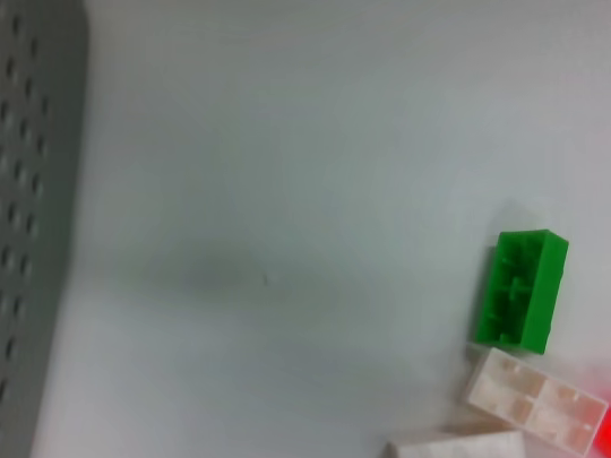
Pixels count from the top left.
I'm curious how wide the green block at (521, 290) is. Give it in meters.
around 0.020 meters
